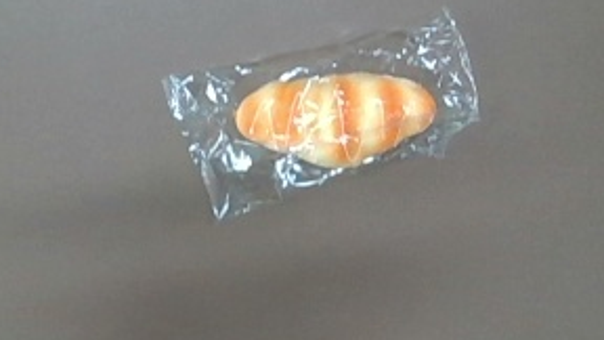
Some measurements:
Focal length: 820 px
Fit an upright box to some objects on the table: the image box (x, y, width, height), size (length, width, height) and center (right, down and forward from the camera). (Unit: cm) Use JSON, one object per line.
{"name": "plastic wrapped bread", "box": [164, 10, 314, 210], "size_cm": [20.6, 10.2, 2.4], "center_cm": [1.8, -3.5, 56.4]}

